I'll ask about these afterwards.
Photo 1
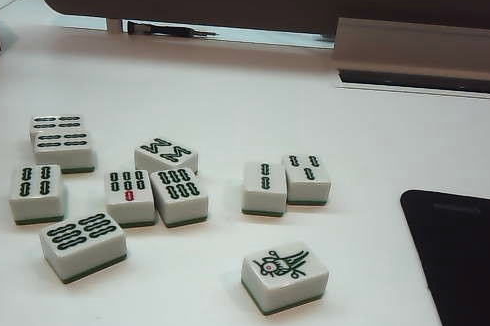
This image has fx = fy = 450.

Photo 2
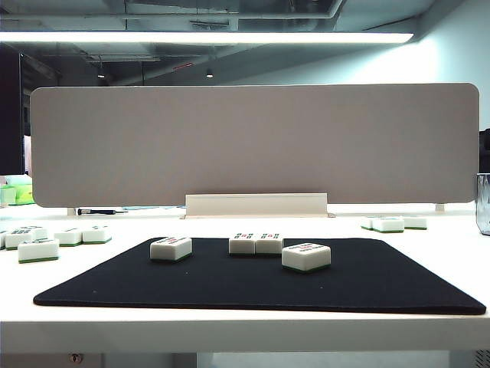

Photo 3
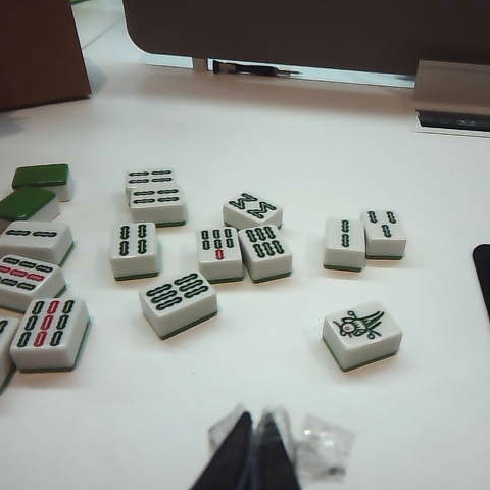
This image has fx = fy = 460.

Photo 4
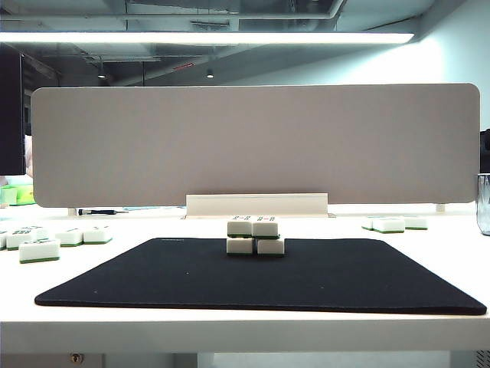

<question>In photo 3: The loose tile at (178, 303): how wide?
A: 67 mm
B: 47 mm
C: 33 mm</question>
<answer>B</answer>
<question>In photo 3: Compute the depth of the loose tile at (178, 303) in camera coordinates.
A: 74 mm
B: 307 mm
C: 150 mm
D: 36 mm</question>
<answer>B</answer>
